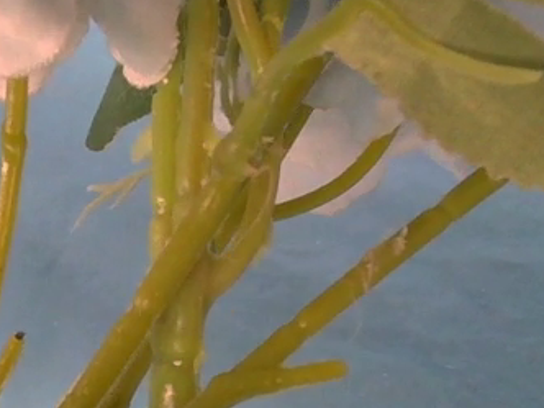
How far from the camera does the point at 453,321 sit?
0.613 ft

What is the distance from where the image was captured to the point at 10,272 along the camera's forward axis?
221mm

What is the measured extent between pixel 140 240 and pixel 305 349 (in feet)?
0.204

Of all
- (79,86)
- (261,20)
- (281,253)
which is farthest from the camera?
(79,86)

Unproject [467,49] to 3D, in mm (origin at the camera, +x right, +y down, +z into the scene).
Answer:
(21, -16, 82)

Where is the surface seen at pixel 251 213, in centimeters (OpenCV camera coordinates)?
(-0.3, 0.1, 9.6)

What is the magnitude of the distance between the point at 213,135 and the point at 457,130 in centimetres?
2.9

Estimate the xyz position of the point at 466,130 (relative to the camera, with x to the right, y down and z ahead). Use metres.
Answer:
(0.022, -0.008, 0.086)

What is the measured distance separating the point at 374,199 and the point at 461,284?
0.110ft

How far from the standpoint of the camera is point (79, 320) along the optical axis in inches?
8.22

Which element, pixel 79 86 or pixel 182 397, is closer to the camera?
pixel 182 397

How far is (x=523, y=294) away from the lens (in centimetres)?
18.6

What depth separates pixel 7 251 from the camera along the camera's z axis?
0.713 ft

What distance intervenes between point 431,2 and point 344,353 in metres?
0.126

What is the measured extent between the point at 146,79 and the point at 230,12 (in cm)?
1.3

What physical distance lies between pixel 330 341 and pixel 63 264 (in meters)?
0.088

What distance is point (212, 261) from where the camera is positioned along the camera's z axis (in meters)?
0.094

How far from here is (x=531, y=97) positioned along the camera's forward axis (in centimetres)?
8.4

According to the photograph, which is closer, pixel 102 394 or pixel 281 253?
pixel 102 394

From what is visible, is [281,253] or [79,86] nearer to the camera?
[281,253]

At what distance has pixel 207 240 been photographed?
0.092 m

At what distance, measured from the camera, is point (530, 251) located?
19.0 cm

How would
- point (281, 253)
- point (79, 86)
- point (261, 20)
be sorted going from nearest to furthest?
1. point (261, 20)
2. point (281, 253)
3. point (79, 86)
